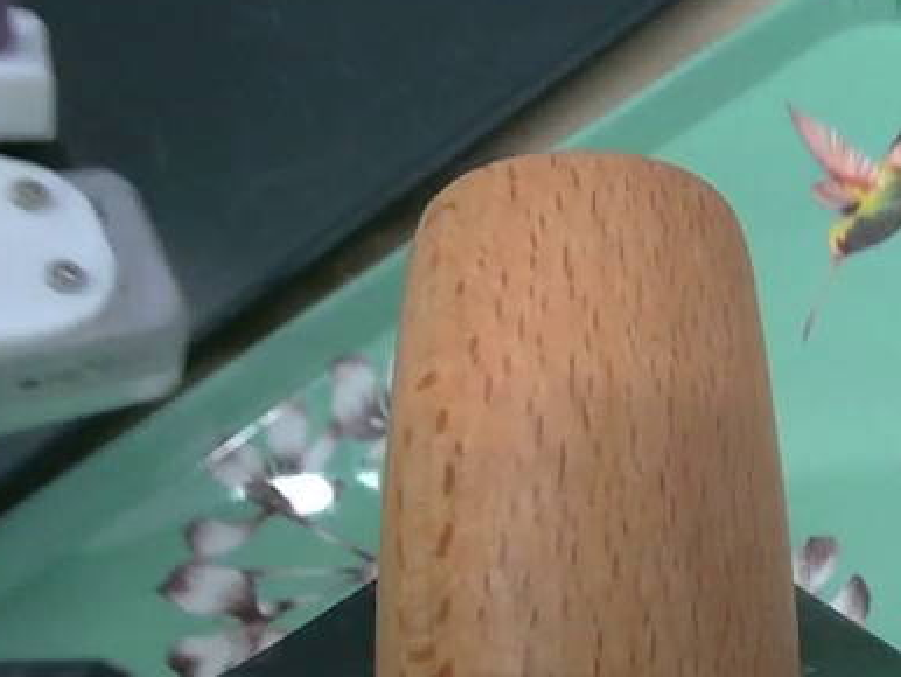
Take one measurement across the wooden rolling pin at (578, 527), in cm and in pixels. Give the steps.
True size ≈ 3.1 cm
Opposite edges: (383, 527), (785, 527)
Size in the image = 785 - 383 = 402 px
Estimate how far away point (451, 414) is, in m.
0.077
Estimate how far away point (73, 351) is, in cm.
17.3
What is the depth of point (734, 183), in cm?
30.4
